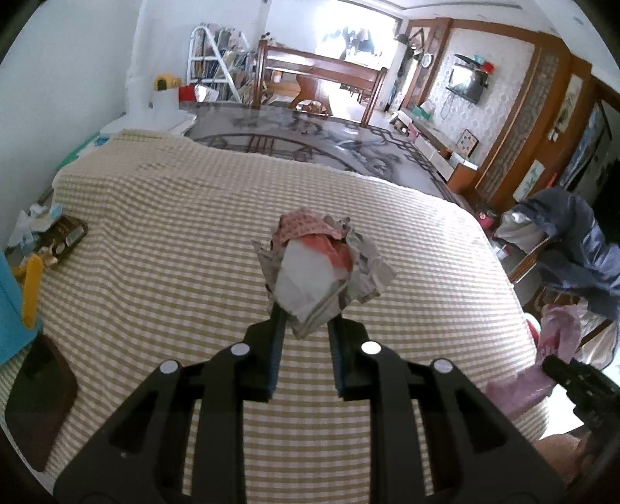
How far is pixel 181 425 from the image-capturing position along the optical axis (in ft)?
0.147

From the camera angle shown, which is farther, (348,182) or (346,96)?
(346,96)

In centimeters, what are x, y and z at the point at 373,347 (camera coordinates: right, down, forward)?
(2.3, 3.6, 7.5)

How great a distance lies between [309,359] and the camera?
0.190 m

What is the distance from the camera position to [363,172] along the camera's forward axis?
44.4 cm

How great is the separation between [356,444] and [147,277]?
0.249 meters

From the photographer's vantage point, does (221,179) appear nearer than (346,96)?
Yes

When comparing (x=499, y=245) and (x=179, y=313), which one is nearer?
(x=179, y=313)

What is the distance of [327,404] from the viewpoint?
164mm

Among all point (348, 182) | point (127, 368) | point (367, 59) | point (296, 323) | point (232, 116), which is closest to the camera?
point (296, 323)

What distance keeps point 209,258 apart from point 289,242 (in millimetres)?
156

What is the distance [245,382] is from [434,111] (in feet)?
13.279

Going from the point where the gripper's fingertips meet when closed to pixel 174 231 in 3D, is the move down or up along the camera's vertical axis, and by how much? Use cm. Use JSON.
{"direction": "up", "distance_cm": 4.8}

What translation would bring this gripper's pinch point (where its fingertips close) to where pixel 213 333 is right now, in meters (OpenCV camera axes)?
(-0.082, 0.043, 0.055)

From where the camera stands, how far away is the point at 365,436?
14.8 centimetres

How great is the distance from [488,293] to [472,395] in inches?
13.65

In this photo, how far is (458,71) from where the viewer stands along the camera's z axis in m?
2.205

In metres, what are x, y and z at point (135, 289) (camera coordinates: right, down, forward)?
(-0.172, 0.046, 0.188)

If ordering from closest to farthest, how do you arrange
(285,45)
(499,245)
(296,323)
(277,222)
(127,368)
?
(296,323)
(127,368)
(277,222)
(499,245)
(285,45)

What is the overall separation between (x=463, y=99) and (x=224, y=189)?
352.0 centimetres

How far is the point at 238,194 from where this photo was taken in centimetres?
31.4

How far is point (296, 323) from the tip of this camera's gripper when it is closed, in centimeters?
3.7

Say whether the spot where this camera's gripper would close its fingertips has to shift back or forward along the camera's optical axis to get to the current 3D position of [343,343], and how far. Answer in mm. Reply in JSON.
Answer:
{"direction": "back", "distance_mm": 49}

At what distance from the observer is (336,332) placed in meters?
0.088

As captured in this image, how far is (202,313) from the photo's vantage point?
0.195 m

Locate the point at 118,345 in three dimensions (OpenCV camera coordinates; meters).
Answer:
(-0.165, 0.089, 0.144)

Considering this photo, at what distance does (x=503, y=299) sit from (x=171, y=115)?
70.8cm
